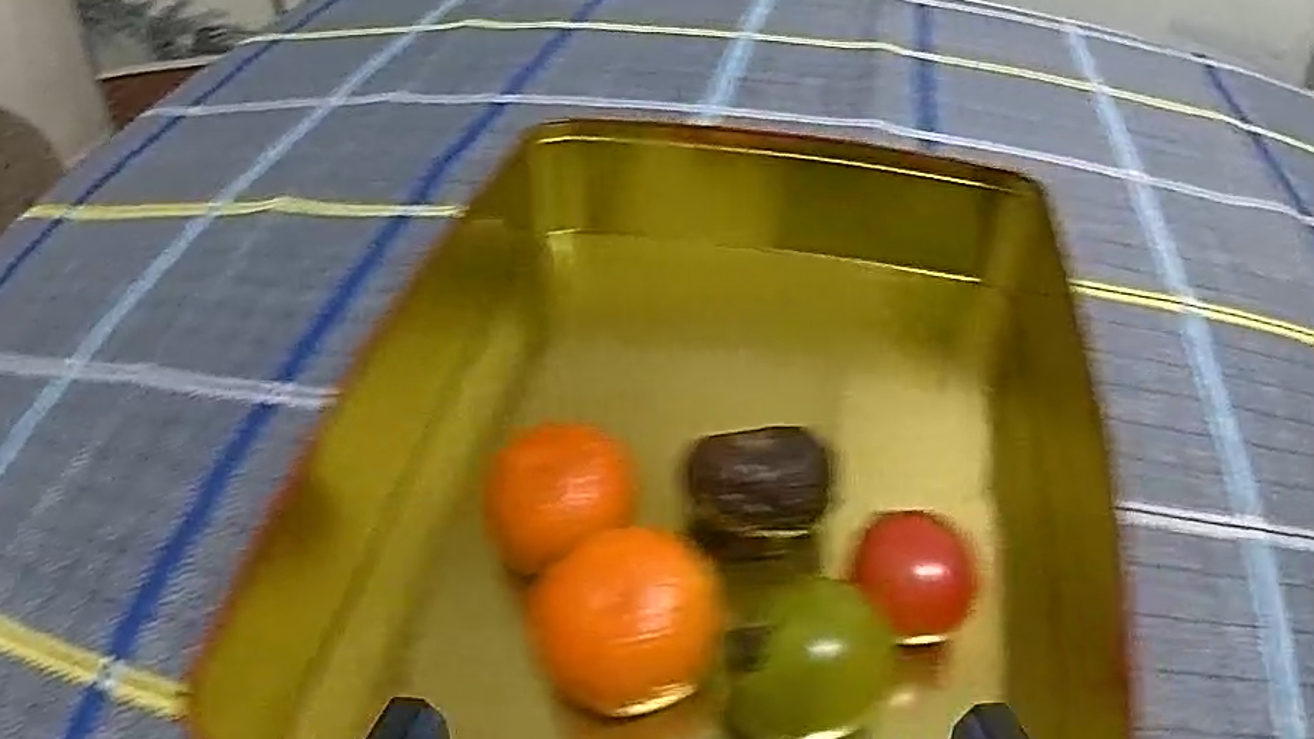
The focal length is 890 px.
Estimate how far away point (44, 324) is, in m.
0.301
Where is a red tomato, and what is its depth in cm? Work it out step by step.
Pixel: (912, 566)
Edges: (873, 518), (959, 623)
Apparent span = √((959 − 873)² + (623 − 518)²) = 136 px
Real span ≈ 3.1 cm
Depth = focal length × real span ÷ apparent span = 890 × 3.1 ÷ 136 = 20.3 cm
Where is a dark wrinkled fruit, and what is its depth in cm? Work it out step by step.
Pixel: (760, 487)
Edges: (687, 490), (832, 481)
Apparent span = √((832 − 687)² + (490 − 481)²) = 145 px
Real span ≈ 3.5 cm
Depth = focal length × real span ÷ apparent span = 890 × 3.5 ÷ 145 = 21.5 cm
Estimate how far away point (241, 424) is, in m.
0.259
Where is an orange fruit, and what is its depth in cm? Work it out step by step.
Pixel: (558, 487)
Edges: (487, 524), (623, 450)
Apparent span = √((623 − 487)² + (524 − 450)²) = 155 px
Real span ≈ 3.7 cm
Depth = focal length × real span ÷ apparent span = 890 × 3.7 ÷ 155 = 21.2 cm
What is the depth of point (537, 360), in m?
0.275
